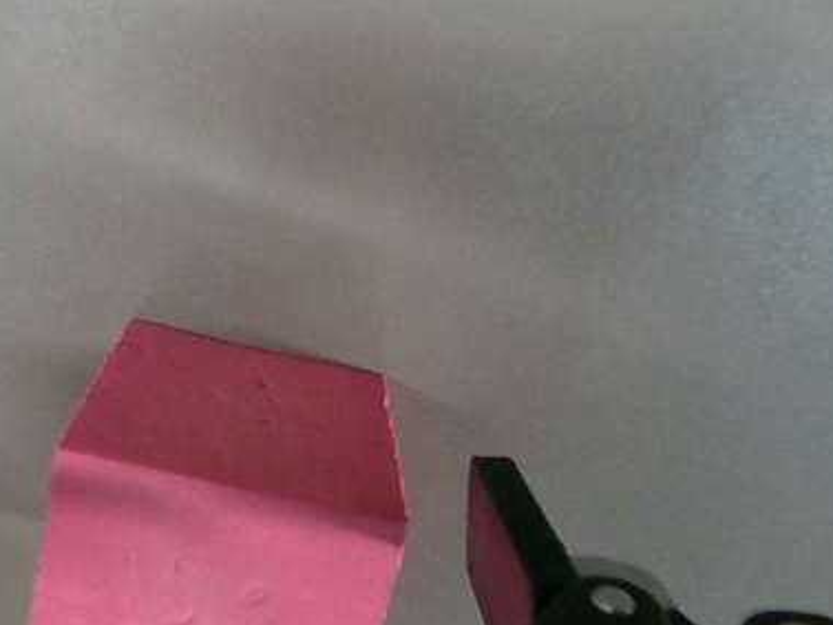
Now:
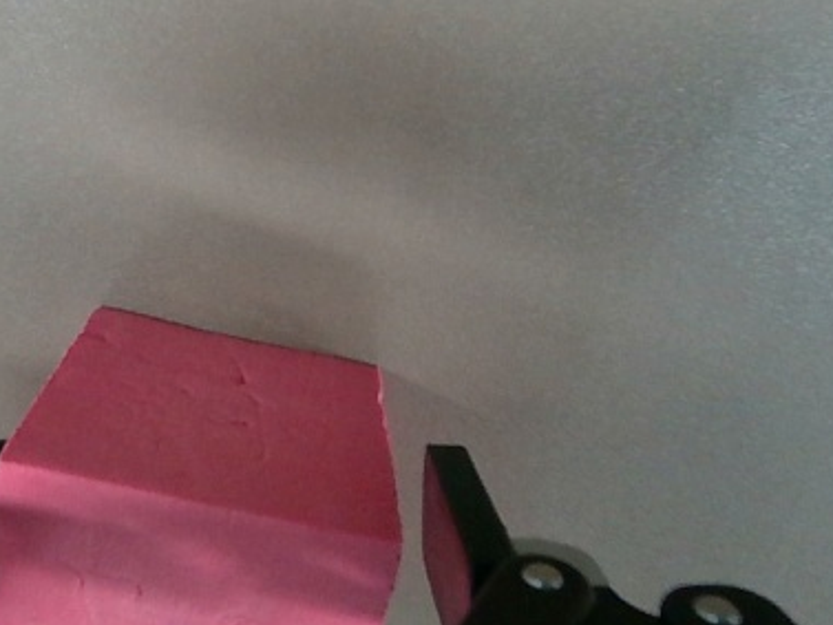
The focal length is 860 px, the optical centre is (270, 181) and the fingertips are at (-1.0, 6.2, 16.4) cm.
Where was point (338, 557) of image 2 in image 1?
[352, 538]
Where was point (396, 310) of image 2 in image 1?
[401, 324]
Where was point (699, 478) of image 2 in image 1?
[675, 479]
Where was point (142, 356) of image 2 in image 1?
[174, 363]
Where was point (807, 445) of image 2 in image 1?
[772, 449]
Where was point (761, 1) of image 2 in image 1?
[725, 51]
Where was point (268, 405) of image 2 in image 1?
[287, 406]
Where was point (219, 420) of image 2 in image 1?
[245, 418]
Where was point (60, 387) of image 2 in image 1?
[104, 388]
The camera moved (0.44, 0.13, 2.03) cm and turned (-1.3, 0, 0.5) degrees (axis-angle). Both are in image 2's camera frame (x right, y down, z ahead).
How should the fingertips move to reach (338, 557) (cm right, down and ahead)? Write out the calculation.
Match in image 1: (352, 538)
Lens distortion: small
With the camera's turn undone = (352, 538) rotated by (1.3, 0, -0.5) degrees = (354, 515)
Parallax in y = 515 - 557 = -42 px
Pixels from centre = 515 - 181 = 334 px
Depth = (focal length * move down - pixels from centre * move ahead) / parallax = (860 * 0.13 - 334 * 2.03) / (-42) = (111.8 - 678.02) / (-42) = -566.22 / (-42) = 13.5 cm
Right of the camera = (x - centre x) * depth / focal length = (338 - 270) * 13.5 / 860 = 1.1 cm
Down from the camera = (y - centre y) * depth / focal length = (557 - 181) * 13.5 / 860 = 5.9 cm
Offset = (right, down, depth) - fingertips = (1.1, 5.9, 13.5) - (-1.0, 6.2, 16.4) = (2.1, -0.3, -2.9) cm
If I closed now, would that point be between the fingertips? maybe
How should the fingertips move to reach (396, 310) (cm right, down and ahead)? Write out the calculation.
Match in image 1: (401, 324)
Lens distortion: small
With the camera's turn undone = (401, 324) rotated by (1.3, 0, -0.5) degrees = (402, 303)
Parallax in y = 303 - 310 = -7 px, too small to triangulate
Depth by eye ~ 17.8 cm
Right of the camera = (x - centre x) * depth / focal length = (396 - 270) * 17.8 / 860 = 2.6 cm
Down from the camera = (y - centre y) * depth / focal length = (310 - 181) * 17.8 / 860 = 2.7 cm
Offset = (right, down, depth) - fingertips = (2.6, 2.7, 17.8) - (-1.0, 6.2, 16.4) = (3.6, -3.5, 1.4) cm
If I closed now, would that point be between the fingertips? no
